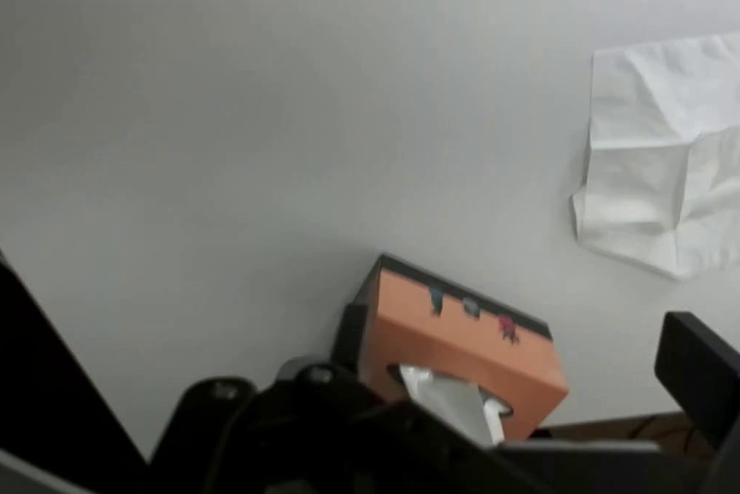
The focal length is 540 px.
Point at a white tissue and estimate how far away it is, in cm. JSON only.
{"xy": [697, 97], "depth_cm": 53.3}
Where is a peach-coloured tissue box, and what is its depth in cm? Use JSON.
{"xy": [438, 328], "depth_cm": 55.8}
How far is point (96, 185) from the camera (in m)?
0.579
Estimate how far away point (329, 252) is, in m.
0.628
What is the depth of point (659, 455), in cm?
9.6
